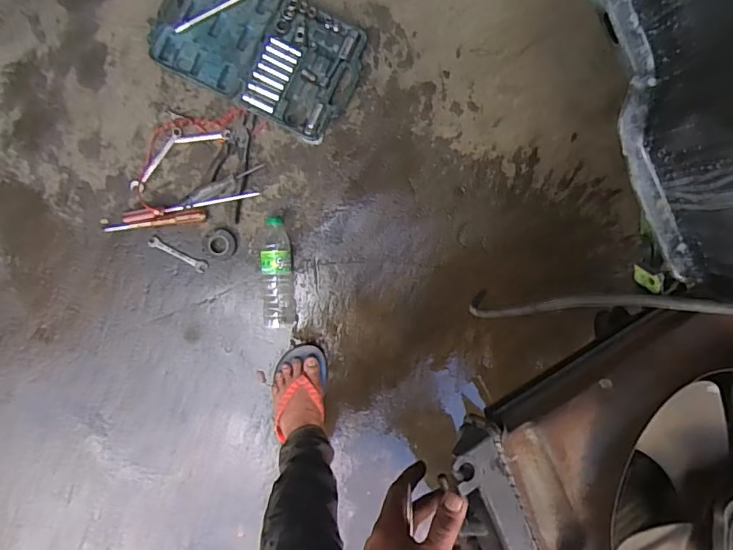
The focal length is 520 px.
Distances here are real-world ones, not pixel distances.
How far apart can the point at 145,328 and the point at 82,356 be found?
0.408 ft

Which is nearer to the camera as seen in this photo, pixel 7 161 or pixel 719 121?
pixel 719 121

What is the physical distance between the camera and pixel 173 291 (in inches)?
41.93

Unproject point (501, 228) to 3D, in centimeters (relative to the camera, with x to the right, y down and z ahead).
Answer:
(28.5, -9.8, 108.8)

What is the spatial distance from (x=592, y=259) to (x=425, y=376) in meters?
0.423

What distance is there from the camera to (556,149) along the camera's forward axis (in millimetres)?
1070

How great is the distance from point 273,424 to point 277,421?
2.1cm

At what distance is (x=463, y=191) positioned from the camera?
1073 millimetres

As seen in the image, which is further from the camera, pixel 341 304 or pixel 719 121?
pixel 341 304

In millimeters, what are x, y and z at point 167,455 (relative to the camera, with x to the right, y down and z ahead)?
(-396, 362, 1059)

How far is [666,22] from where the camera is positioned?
0.405m

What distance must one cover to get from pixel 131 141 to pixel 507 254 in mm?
792

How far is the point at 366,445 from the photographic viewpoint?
107.6 centimetres

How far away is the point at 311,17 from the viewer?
101.7 cm

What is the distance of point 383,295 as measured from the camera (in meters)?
1.078

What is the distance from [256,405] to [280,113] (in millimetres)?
578

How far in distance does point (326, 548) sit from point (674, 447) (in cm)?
42.9

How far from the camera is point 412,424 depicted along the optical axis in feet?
3.585

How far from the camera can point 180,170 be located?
105.4 cm

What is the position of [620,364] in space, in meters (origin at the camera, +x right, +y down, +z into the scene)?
(0.224, 0.078, 0.449)

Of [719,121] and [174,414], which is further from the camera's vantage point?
[174,414]
